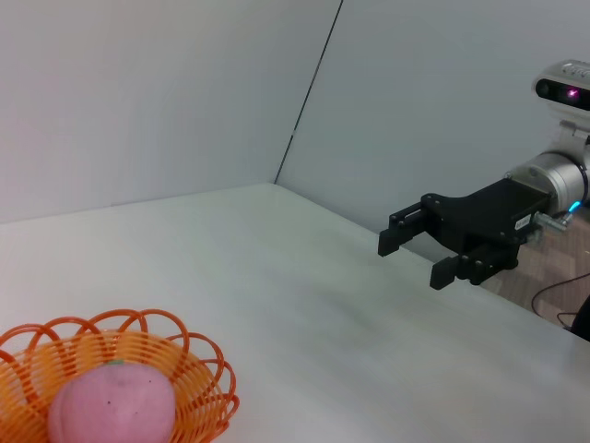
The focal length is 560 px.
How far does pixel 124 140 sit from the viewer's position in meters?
0.58

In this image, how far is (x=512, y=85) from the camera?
2.480ft

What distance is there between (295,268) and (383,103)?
33.1cm

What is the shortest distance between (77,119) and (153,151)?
0.12m

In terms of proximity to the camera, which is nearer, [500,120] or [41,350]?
[41,350]

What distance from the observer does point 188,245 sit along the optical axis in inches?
23.38

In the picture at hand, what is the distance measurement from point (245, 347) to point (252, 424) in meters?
0.09

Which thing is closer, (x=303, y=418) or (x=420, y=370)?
(x=303, y=418)

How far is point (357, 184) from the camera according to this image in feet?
2.87

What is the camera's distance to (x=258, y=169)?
0.86 metres

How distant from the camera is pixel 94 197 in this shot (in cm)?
58.5

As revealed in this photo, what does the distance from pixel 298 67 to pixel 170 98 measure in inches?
10.45

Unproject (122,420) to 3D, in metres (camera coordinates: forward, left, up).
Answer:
(0.288, 0.085, -0.100)

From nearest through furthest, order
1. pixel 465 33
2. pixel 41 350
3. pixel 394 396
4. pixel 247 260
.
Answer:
pixel 41 350, pixel 394 396, pixel 247 260, pixel 465 33

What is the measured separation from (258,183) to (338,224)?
0.477ft

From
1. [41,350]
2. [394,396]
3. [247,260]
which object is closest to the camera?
[41,350]

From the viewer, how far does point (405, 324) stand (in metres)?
0.60

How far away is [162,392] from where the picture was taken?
0.31m

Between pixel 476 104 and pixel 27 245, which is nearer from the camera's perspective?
pixel 27 245

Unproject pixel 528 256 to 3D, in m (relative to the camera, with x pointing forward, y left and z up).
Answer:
(3.344, -1.415, -0.188)

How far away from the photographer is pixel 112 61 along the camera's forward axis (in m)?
0.52

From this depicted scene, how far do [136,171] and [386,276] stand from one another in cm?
32.9

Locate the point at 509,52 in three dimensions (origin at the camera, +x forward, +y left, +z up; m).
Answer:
(0.749, -0.291, 0.227)
